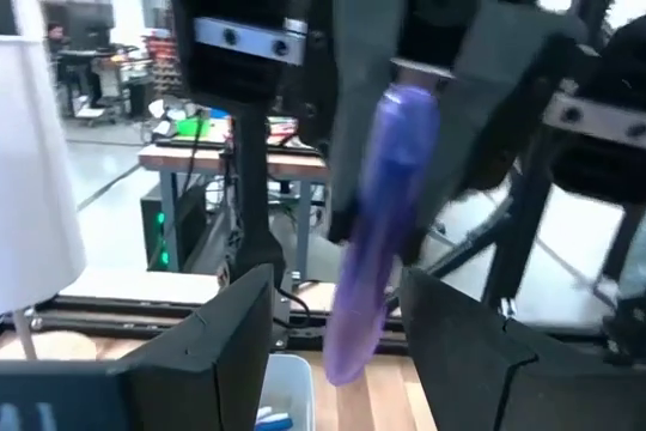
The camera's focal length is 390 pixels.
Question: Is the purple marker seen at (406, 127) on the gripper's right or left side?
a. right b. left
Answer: a

